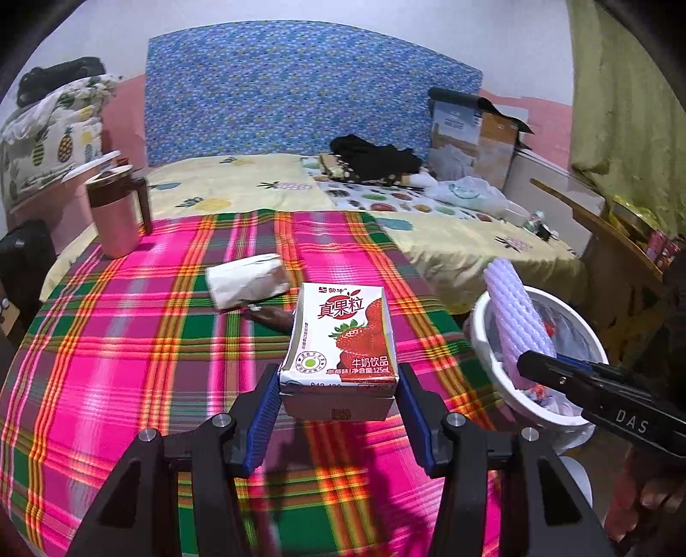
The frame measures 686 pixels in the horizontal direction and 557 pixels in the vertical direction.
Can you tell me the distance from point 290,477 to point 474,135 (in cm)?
137.4

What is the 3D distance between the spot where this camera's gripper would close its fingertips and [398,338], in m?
0.146

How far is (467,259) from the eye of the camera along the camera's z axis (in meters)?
0.650

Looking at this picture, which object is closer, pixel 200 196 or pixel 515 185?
pixel 200 196

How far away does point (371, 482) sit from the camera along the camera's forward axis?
0.150m

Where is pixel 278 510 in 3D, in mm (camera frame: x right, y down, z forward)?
(-39, 135, 127)

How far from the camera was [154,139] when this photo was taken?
953 mm

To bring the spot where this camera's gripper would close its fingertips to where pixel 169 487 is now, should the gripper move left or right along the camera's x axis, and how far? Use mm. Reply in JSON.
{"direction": "left", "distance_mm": 51}

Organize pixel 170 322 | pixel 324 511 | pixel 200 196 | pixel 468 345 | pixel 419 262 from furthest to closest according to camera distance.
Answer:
pixel 200 196, pixel 419 262, pixel 468 345, pixel 170 322, pixel 324 511

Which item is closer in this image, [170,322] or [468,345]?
[170,322]

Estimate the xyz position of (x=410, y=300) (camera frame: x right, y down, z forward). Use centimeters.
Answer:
(8.6, 0.1, 31.4)

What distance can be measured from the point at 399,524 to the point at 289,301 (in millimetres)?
239

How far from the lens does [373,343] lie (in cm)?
12.3

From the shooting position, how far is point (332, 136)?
1.218 meters

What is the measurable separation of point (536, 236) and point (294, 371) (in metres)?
1.274

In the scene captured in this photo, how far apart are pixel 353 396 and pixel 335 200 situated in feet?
2.549

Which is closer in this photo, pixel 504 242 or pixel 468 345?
pixel 468 345

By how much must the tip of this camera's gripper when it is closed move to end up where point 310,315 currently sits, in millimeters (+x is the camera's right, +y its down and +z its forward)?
(-15, -27, 5)

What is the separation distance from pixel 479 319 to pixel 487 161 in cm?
117.6

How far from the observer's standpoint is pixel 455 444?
0.066m

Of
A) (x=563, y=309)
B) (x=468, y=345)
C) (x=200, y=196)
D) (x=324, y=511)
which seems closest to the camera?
(x=324, y=511)

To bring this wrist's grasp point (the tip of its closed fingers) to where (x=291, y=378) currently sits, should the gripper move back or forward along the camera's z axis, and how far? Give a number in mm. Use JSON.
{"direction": "back", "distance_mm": 25}

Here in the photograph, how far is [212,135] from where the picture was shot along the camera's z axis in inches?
41.64

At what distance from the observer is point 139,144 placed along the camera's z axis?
3.030ft

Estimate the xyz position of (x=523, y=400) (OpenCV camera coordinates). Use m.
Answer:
(0.181, 0.099, 0.201)

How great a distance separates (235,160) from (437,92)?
112.5cm

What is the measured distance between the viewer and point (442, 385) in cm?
22.3
